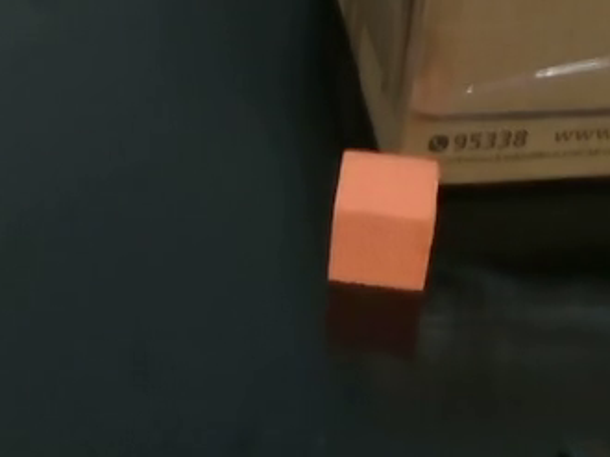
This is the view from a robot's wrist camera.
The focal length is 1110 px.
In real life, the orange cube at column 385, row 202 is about 76 millimeters long.
